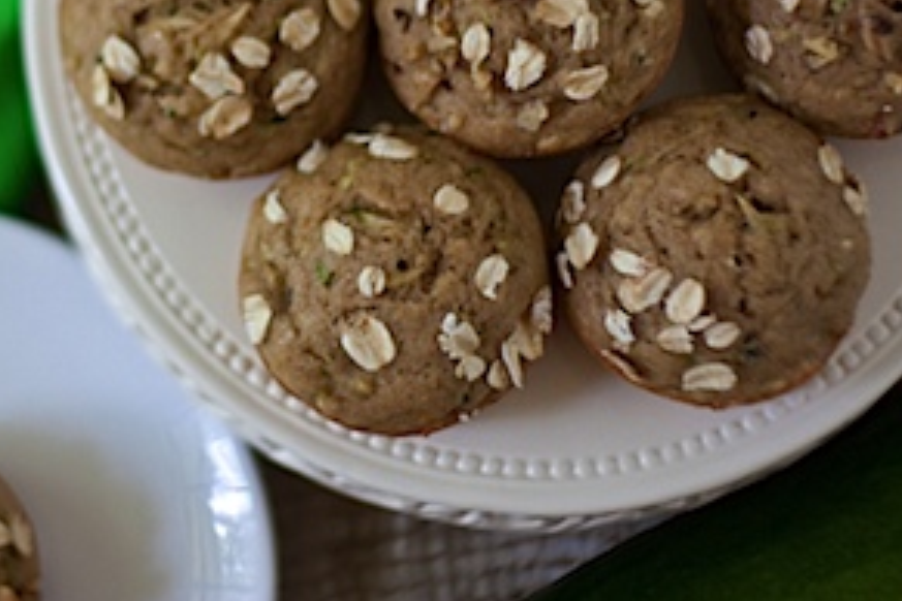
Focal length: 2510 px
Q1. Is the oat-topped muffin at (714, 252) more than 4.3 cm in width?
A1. yes

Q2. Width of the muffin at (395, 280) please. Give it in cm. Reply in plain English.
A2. To grasp the muffin at (395, 280), the gripper must open about 7.0 cm.

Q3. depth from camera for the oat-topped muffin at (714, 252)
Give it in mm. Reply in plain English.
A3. Seen from the camera, the oat-topped muffin at (714, 252) lies at a depth of 549 mm.

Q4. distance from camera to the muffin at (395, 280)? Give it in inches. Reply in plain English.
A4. The muffin at (395, 280) has a depth from the camera of 21.8 in.

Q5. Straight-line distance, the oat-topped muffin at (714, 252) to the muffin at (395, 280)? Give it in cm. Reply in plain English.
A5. The estimated distance from the muffin at (395, 280) to the oat-topped muffin at (714, 252) is 7.0 cm.

